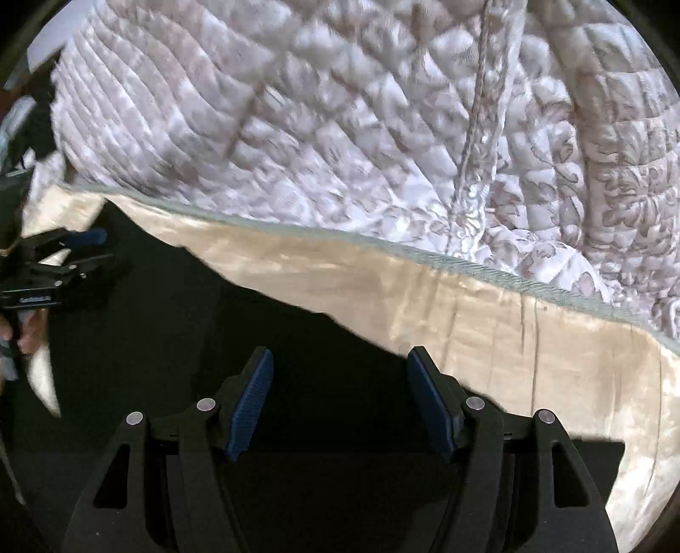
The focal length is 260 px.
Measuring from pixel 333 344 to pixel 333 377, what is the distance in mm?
17

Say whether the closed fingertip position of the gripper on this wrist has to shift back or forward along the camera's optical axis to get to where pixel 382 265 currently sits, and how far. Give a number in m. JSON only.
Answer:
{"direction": "forward", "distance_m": 0.023}

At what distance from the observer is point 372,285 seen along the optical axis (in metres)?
0.145

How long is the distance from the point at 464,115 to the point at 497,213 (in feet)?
0.302

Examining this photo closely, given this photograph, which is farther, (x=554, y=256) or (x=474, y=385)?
(x=554, y=256)

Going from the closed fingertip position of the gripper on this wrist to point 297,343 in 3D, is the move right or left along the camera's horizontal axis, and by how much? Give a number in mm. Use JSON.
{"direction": "left", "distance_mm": 22}

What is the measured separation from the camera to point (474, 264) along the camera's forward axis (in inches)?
5.96

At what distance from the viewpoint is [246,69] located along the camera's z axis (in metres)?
0.133

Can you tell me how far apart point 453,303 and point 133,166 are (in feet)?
1.337

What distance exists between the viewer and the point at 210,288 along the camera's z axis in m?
0.157

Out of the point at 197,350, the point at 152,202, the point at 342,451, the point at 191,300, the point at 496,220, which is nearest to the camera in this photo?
the point at 342,451

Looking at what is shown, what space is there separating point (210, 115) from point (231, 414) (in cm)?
22.6

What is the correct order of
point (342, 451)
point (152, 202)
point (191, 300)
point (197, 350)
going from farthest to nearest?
1. point (152, 202)
2. point (191, 300)
3. point (197, 350)
4. point (342, 451)

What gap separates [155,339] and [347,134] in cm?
20.5

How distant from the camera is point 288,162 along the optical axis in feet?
0.713

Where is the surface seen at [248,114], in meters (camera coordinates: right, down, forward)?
(-0.073, -0.140, 0.172)

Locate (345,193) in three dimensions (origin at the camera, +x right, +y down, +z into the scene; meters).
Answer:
(0.006, -0.082, 0.224)

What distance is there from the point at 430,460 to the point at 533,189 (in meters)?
0.199

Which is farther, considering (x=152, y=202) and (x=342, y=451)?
(x=152, y=202)

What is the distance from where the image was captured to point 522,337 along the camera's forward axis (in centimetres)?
11.8

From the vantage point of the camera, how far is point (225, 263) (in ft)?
0.553

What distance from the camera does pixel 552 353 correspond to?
0.354 feet

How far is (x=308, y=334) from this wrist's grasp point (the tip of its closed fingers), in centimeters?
2.0

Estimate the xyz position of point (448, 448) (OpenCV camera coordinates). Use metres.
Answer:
(0.032, 0.048, 0.060)

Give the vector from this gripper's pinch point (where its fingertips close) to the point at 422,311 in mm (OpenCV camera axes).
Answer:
(43, -23, 4)

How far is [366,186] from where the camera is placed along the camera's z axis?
21.6 centimetres

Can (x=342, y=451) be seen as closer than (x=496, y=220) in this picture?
Yes
